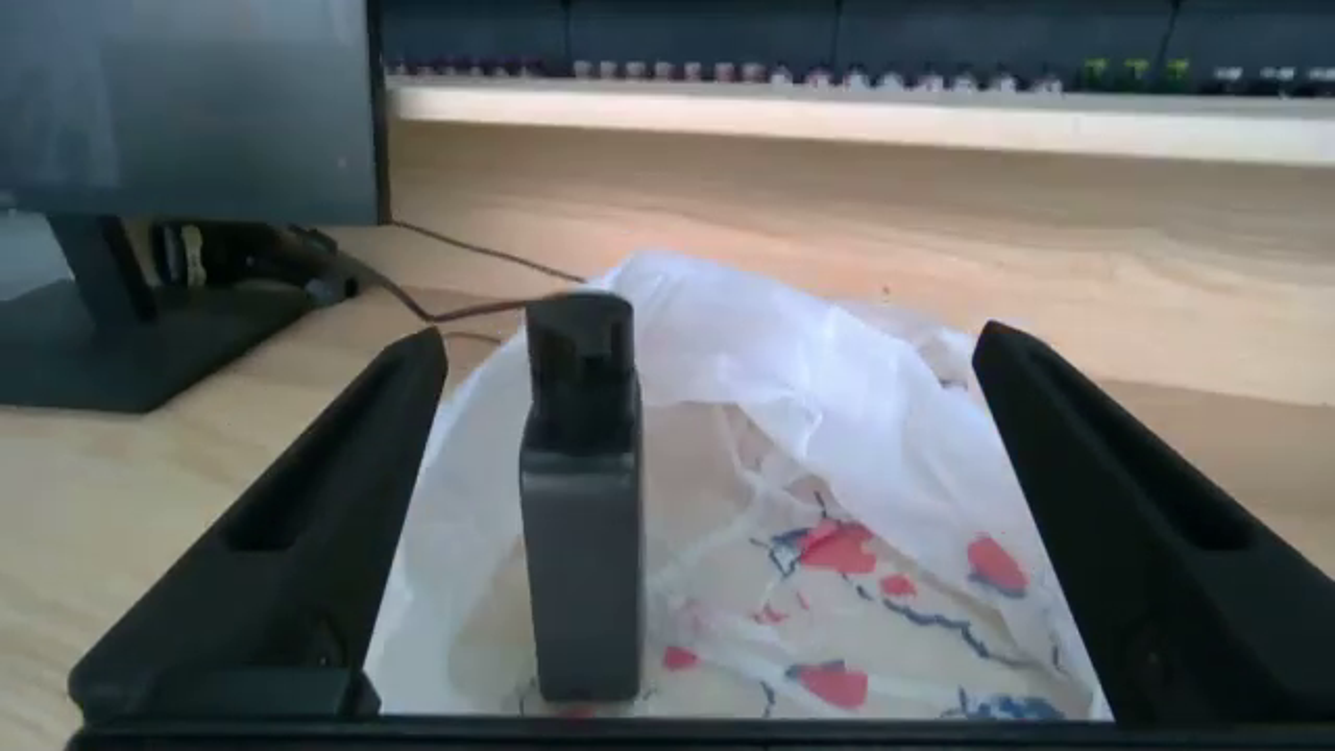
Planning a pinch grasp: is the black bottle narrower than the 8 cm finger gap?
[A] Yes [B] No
[A]
